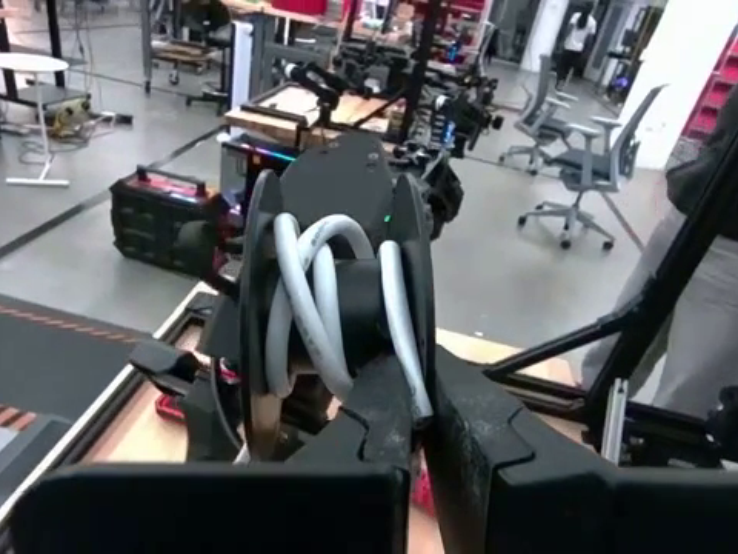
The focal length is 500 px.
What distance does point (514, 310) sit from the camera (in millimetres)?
2865

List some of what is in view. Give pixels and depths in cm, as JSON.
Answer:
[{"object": "small black spool", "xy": [359, 305], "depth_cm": 11.2}]

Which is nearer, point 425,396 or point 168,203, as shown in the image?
point 425,396

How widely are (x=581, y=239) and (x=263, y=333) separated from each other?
4.250 metres

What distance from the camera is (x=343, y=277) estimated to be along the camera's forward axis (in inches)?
4.57

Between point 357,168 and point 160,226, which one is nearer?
point 357,168

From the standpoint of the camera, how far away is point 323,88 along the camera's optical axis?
2336 millimetres

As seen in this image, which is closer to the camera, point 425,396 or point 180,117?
point 425,396

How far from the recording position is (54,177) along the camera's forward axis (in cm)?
329.4

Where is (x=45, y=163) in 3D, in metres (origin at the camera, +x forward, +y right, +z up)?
(3.449, -2.282, 0.795)

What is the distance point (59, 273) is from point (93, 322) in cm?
47.1

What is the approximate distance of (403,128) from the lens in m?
2.488

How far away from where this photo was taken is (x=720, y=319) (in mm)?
1210

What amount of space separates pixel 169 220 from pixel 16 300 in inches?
29.26

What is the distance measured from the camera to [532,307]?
2936 mm

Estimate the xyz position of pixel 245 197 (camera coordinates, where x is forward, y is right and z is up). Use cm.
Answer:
(281.9, -70.5, 44.9)

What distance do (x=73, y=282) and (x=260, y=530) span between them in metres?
2.714

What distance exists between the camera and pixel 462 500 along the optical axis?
0.072 meters
